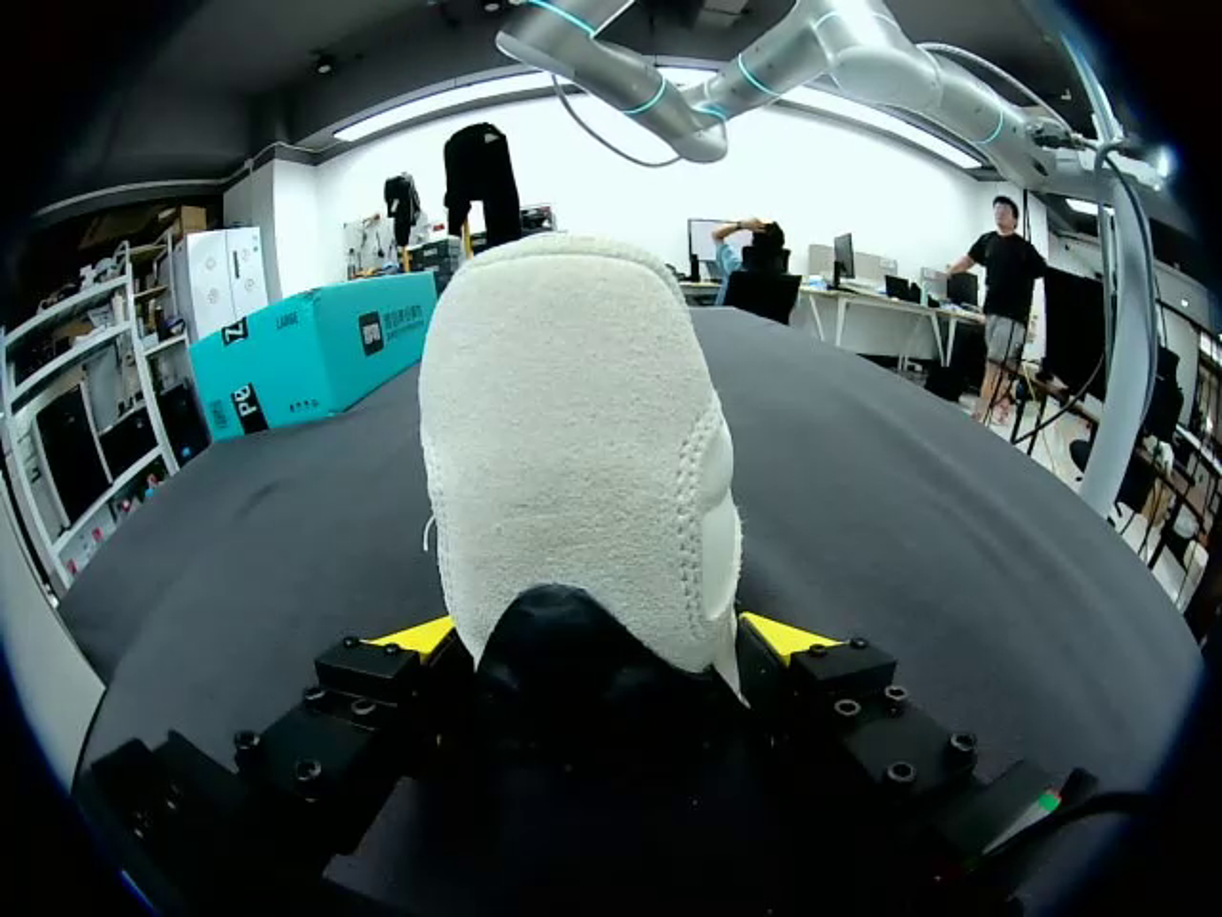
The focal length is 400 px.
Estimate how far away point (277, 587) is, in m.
0.150
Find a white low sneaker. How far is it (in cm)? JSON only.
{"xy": [573, 461], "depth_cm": 6.7}
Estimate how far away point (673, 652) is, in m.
0.071
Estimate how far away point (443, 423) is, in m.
0.069
